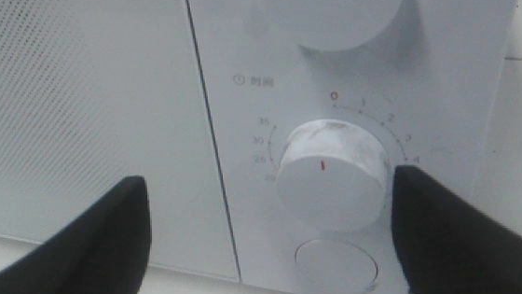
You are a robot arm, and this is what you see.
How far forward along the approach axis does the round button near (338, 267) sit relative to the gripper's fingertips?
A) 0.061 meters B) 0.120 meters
A

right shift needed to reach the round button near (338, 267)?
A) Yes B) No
A

